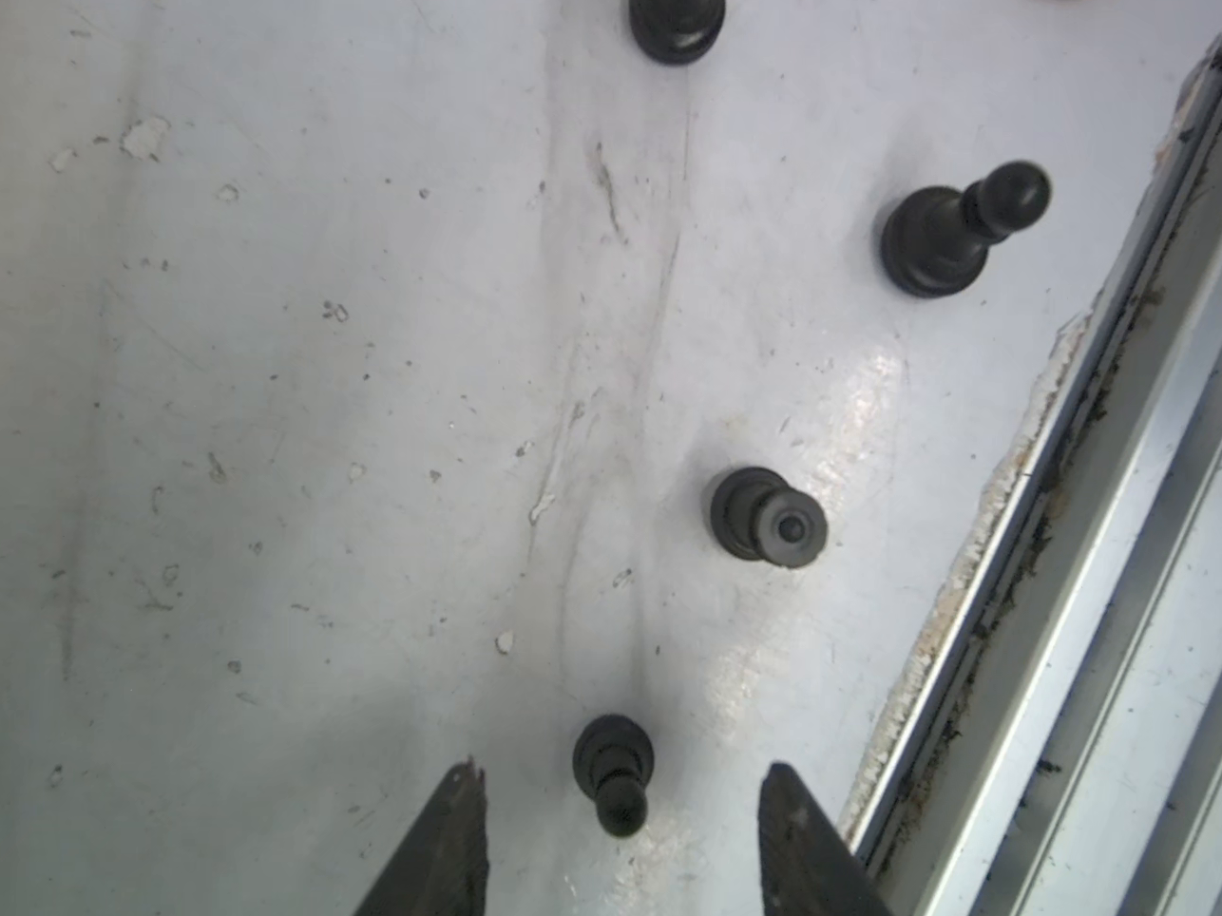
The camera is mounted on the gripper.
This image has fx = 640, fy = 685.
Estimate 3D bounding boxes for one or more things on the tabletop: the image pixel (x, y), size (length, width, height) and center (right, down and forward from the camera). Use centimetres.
- black chess piece: [754, 514], [1.5, 1.2, 2.5], [2.7, 0.9, 11.6] cm
- black chess piece: [613, 757], [1.5, 1.1, 1.9], [0.1, 5.1, 11.8] cm
- black chess piece: [937, 241], [1.9, 1.4, 2.7], [6.3, -3.9, 11.7] cm

